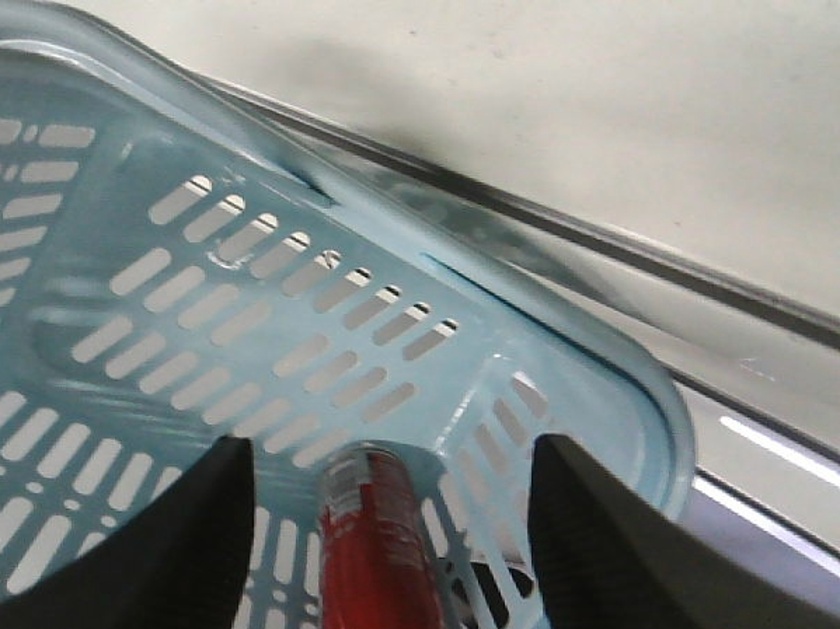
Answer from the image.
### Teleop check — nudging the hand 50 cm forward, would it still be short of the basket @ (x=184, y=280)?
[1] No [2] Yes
1

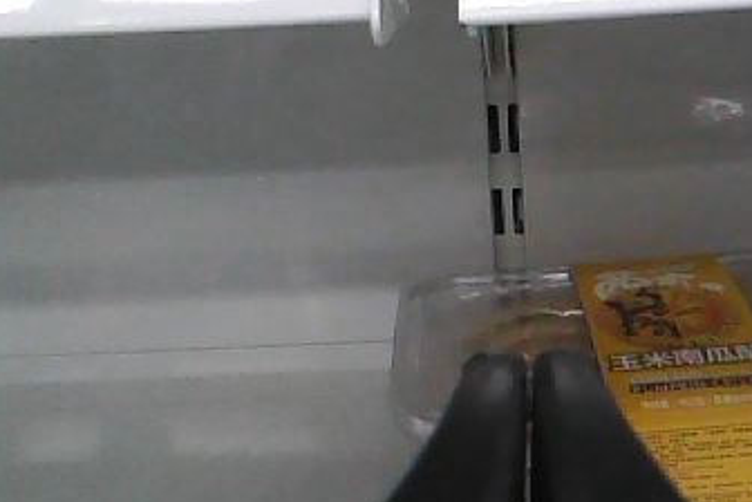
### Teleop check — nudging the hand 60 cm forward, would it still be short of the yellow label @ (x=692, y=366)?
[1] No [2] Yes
1

